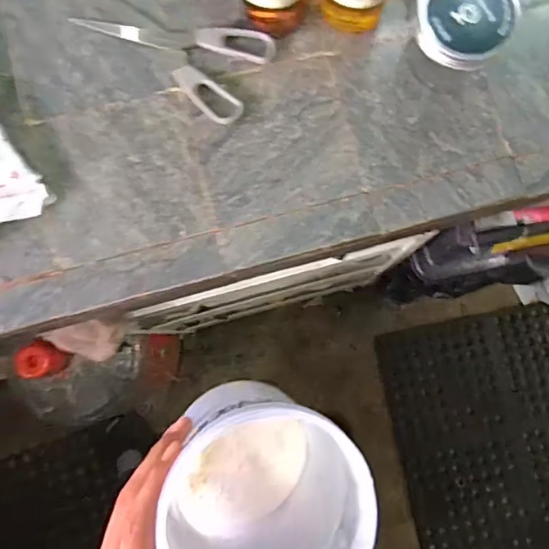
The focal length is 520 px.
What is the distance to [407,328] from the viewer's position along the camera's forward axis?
56.17 inches

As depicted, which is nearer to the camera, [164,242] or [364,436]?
[164,242]

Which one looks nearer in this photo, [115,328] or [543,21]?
[543,21]

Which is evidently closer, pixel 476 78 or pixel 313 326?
pixel 476 78

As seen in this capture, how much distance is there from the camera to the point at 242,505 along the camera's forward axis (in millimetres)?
455

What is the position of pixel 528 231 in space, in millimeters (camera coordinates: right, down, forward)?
(409, -70, 797)

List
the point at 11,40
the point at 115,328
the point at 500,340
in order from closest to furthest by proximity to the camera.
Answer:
the point at 11,40 < the point at 115,328 < the point at 500,340

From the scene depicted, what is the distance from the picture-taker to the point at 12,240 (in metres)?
0.523

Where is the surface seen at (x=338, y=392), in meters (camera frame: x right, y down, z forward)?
(0.188, 0.329, 1.475)

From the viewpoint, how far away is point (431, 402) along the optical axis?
143.5 cm

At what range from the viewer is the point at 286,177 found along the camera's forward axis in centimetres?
50.0

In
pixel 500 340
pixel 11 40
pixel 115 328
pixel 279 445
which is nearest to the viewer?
pixel 279 445

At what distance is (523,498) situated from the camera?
1.370m

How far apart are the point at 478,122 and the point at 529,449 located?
119.3 cm

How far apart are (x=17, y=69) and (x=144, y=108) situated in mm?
132

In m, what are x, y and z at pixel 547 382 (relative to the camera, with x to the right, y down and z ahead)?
(0.763, 0.298, 1.393)

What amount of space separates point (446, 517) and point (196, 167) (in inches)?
51.57

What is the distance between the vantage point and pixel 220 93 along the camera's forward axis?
0.510 metres

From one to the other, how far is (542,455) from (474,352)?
32.2 cm

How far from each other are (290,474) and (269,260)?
192mm

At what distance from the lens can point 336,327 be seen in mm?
1463

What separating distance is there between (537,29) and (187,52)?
1.164 feet

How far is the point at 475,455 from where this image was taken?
1.406m
